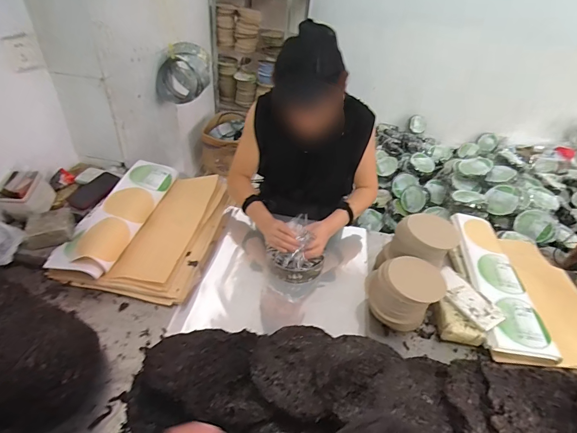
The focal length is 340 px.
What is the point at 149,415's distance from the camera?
2.144ft

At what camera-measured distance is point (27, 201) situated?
0.921m

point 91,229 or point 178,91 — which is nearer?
point 91,229

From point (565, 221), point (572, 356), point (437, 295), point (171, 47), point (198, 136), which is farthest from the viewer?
point (198, 136)

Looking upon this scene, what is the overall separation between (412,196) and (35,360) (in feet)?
5.768

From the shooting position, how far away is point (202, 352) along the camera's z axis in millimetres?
686

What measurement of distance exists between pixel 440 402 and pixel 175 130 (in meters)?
1.389

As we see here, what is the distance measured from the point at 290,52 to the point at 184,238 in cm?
62.5

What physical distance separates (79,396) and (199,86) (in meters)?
1.057

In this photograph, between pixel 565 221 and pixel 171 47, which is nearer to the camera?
pixel 171 47

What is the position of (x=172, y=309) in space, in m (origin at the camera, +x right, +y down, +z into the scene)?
(-0.291, 0.232, 0.852)

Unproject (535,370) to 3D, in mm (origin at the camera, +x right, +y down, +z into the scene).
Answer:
(566, 353, 780)

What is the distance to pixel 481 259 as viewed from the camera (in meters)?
0.995

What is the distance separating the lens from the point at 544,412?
0.681 meters

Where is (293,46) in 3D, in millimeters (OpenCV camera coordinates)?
(11, -379, 757)

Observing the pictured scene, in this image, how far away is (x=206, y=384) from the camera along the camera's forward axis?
0.639m

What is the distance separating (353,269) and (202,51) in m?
0.956

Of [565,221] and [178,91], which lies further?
[565,221]

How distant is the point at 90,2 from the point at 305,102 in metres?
0.629

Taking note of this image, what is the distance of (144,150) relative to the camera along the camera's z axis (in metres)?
1.305

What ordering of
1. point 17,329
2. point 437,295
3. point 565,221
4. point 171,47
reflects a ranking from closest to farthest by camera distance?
point 17,329 < point 437,295 < point 171,47 < point 565,221

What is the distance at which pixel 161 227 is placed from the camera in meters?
1.043

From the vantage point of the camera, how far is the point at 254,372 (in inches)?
25.33
